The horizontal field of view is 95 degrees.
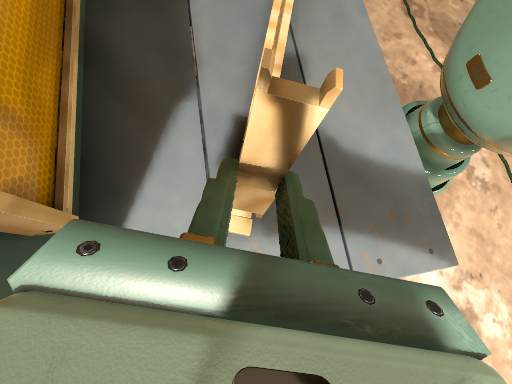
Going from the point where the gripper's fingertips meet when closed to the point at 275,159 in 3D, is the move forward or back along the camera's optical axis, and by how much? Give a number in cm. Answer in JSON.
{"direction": "back", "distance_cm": 2.8}

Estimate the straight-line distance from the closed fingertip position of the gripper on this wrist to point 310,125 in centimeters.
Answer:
6.3

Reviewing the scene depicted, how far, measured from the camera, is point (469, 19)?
43.6 centimetres

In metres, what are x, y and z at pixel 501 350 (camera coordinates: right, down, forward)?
(1.206, 0.779, 1.158)

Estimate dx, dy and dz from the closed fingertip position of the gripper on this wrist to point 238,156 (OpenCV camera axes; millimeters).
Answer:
(-21, -31, 116)

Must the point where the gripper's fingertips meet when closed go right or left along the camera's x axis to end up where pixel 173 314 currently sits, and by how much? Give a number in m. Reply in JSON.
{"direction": "left", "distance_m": 0.018}

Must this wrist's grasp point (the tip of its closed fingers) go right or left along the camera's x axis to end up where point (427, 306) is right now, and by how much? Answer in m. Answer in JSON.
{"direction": "right", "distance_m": 0.046}

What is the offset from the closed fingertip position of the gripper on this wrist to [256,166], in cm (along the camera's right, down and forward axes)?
(-0.1, -0.5, -1.8)

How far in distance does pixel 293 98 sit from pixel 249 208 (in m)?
0.128

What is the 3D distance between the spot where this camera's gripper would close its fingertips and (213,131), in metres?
0.143

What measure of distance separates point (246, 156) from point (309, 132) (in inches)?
1.51

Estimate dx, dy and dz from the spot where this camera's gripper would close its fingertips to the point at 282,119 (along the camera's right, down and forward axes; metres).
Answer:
(0.009, -0.020, -0.057)

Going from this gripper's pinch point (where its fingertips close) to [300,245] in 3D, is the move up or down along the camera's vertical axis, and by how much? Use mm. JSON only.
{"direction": "down", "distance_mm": 30}

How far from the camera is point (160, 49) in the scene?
290mm

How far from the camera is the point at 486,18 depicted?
1.324ft

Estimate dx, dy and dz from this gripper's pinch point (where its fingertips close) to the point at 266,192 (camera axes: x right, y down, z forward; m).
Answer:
(0.006, 0.009, 0.013)

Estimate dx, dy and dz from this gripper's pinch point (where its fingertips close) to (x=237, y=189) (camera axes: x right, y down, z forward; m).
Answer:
(-0.015, 0.007, 0.017)

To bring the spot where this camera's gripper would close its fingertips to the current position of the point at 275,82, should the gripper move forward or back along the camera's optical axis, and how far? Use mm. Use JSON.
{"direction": "back", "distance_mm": 65}

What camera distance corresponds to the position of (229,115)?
281mm

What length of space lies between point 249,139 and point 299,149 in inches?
0.96
